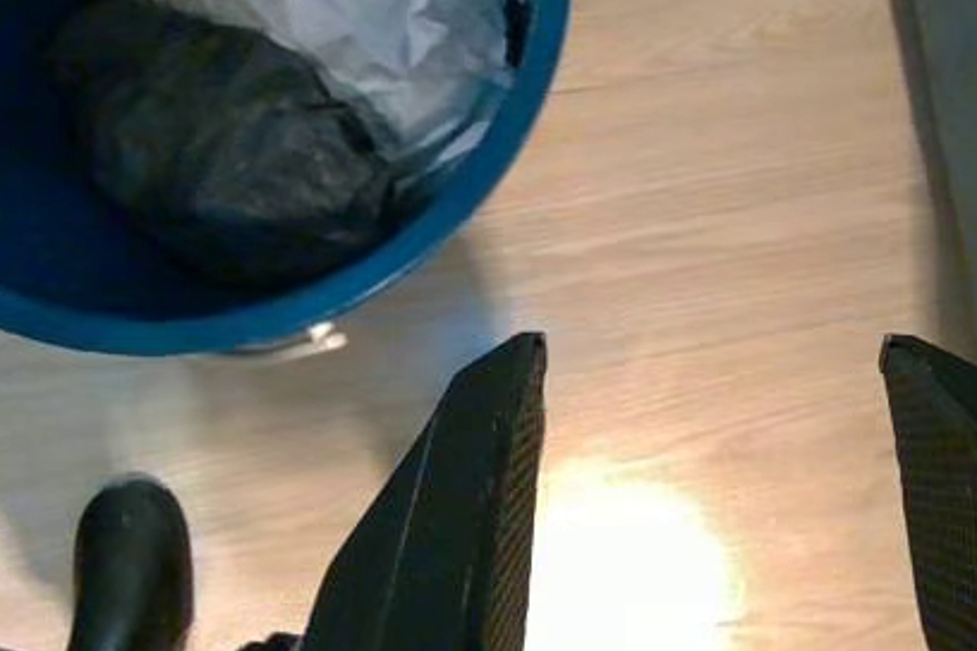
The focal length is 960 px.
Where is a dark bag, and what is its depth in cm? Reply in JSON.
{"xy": [219, 142], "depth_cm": 47.2}
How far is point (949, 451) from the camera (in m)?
0.09
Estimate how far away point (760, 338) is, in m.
0.65
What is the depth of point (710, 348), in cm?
64.3
